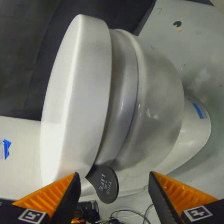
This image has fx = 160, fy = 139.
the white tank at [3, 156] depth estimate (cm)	41.2
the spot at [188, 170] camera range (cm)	46.3
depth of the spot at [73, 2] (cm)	71.0
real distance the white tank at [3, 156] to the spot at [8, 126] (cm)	13.5
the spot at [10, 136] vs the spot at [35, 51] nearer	spot at [10, 136]
